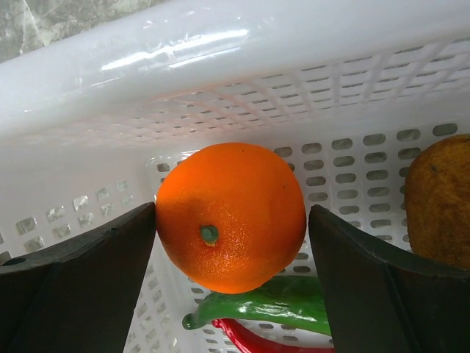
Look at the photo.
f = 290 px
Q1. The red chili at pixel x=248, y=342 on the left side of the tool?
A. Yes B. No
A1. B.

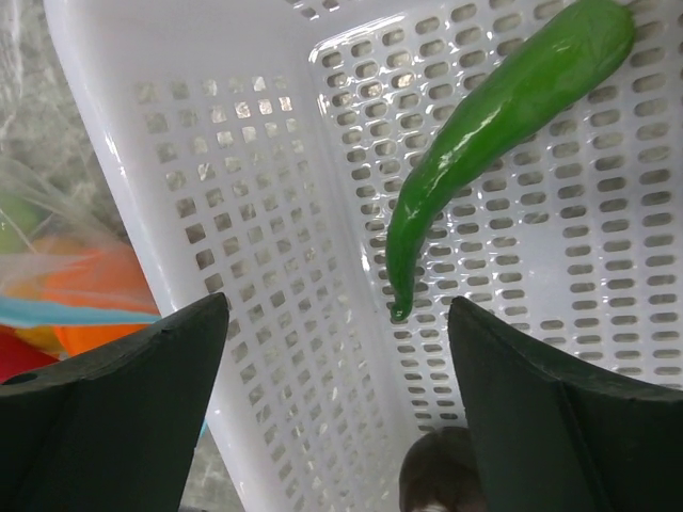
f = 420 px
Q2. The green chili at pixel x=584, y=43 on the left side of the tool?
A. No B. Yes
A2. A.

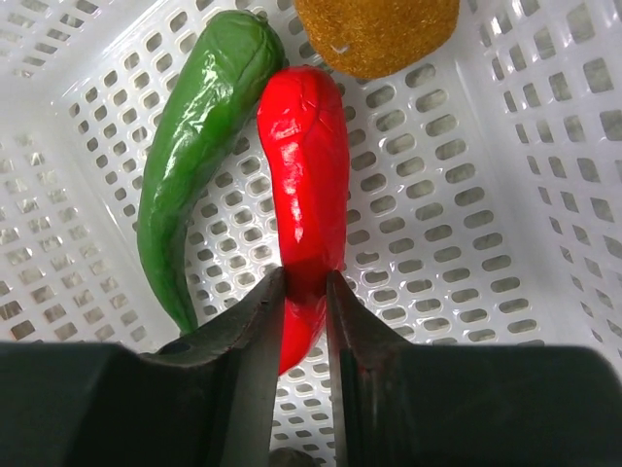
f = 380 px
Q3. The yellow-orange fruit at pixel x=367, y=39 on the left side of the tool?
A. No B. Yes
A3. A.

